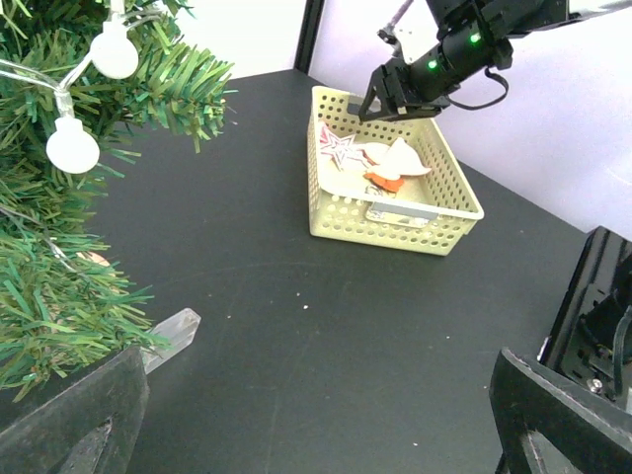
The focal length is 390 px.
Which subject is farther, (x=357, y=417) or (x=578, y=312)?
(x=578, y=312)

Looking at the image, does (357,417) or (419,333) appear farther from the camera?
(419,333)

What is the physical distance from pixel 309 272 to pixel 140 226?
196 mm

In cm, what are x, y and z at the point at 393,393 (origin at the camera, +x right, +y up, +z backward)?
(7.1, -14.3, -35.8)

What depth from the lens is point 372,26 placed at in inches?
31.96

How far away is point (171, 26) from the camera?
159mm

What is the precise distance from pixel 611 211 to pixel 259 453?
72.0cm

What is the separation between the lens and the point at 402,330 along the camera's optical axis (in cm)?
41.4

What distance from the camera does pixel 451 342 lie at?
42.0 centimetres

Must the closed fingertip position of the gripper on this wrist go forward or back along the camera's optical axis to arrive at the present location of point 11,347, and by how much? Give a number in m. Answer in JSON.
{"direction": "forward", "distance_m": 0.032}

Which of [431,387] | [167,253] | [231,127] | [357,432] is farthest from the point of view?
[231,127]

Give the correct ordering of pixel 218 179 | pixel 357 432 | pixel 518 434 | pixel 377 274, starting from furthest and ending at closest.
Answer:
1. pixel 218 179
2. pixel 377 274
3. pixel 357 432
4. pixel 518 434

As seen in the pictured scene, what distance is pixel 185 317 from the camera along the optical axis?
328mm

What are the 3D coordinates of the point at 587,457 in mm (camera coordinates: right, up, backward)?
(44, -35, -62)

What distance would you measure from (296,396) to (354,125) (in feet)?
1.618

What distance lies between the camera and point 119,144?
1.729 feet

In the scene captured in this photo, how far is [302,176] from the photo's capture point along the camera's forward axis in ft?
1.894

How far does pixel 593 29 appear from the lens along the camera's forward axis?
59.7cm

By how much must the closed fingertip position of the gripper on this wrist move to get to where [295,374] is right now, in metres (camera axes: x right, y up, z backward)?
(-0.020, -0.088, -0.253)

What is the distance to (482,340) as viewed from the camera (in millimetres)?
431

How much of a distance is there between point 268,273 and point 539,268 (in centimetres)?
40.0

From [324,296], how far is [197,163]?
27.0cm

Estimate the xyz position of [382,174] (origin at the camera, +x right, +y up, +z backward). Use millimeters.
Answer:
(103, 104, -609)

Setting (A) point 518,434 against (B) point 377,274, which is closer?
(A) point 518,434

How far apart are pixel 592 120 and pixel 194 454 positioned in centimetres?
75.6

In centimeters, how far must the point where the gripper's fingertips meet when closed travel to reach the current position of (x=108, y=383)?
4.7

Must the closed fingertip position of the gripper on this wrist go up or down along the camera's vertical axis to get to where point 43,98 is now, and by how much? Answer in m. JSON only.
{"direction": "up", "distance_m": 0.081}
